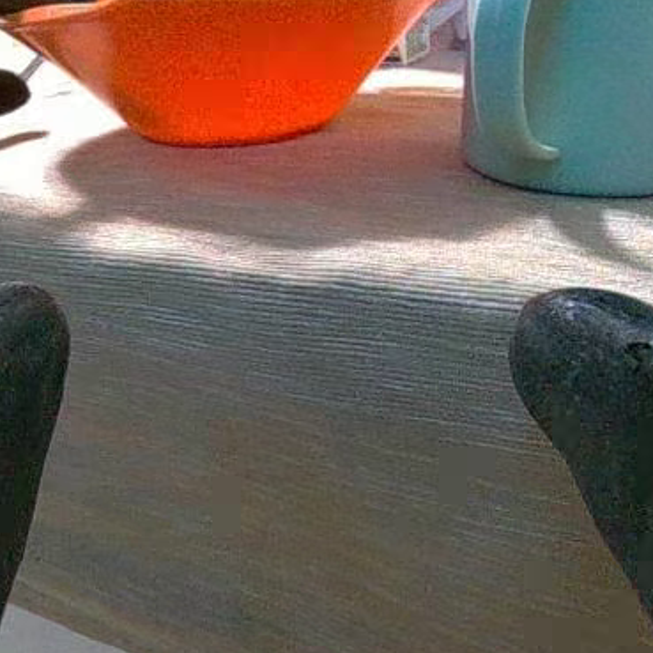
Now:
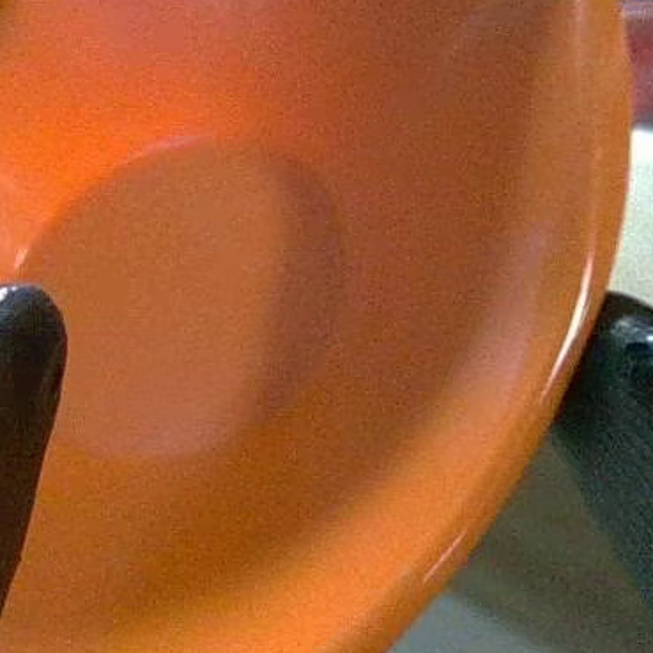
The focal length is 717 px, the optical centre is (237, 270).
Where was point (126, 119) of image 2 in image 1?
out of view
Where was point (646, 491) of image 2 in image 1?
on the gripper
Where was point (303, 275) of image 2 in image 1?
out of view
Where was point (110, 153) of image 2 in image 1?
out of view
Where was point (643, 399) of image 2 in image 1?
on the gripper
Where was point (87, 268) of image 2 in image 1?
out of view
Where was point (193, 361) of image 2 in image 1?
out of view
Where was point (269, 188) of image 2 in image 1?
out of view
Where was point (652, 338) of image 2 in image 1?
on the gripper
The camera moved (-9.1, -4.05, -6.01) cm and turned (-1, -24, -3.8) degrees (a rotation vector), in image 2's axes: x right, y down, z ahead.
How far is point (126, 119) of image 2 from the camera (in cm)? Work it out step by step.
In image 1: out of view, so can't triangulate
Depth ≈ 20.6 cm
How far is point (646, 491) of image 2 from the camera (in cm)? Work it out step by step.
In image 1: it moves with the camera, so can't triangulate
Depth ≈ 7.4 cm
